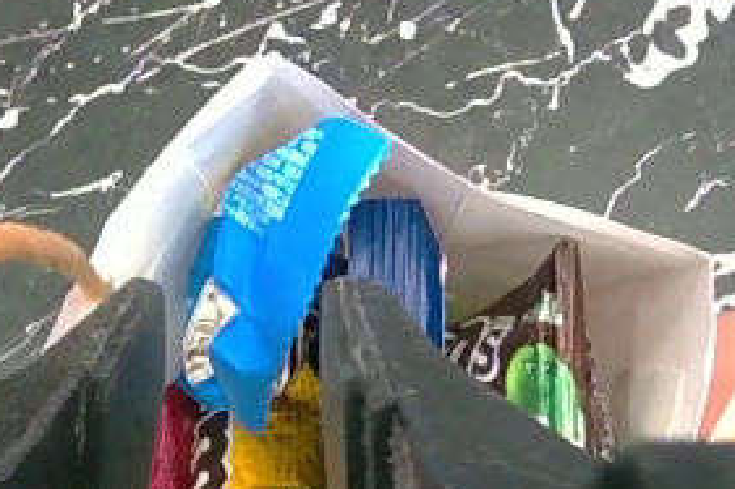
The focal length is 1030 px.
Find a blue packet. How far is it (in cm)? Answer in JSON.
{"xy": [255, 275], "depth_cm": 18.4}
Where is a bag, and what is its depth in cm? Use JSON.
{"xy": [649, 299], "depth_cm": 18.4}
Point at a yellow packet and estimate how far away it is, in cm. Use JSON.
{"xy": [260, 485], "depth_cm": 24.8}
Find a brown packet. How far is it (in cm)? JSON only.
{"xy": [521, 346], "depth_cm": 19.4}
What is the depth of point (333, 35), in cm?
38.7
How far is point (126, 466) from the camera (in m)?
0.123
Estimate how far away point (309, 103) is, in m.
0.184
